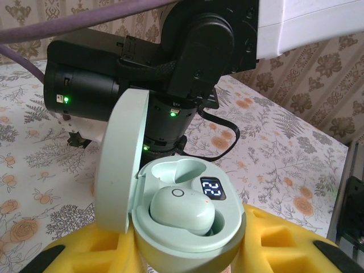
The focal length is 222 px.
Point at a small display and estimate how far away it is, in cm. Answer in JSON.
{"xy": [213, 189], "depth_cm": 8.6}
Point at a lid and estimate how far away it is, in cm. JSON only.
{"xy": [122, 165], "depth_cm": 5.8}
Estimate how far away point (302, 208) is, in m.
0.414
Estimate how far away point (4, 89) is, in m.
0.428
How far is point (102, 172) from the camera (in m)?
0.058
